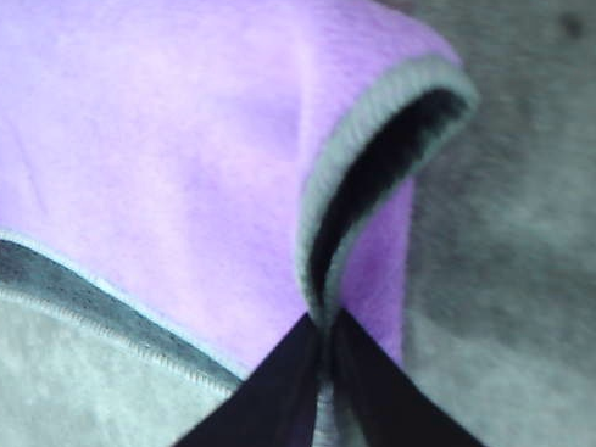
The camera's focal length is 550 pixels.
Would you say the spot at pixel column 334, row 301 lies more than 2 in from where the camera is?
Yes
Could you estimate how much farther the spot at pixel column 154, row 229 is from the camera than the spot at pixel column 586, row 179? I need it in inches.
3.0 in
Is the spot at pixel column 327, row 400 or is the spot at pixel column 151, row 420 the farther one from the camera?
The spot at pixel column 151, row 420
How far is the spot at pixel column 334, row 301 to the spot at pixel column 586, row 179? I need it in inches.
2.1 in
Camera-to-spot at pixel column 227, row 197 range? I need it in inches.
5.8 in
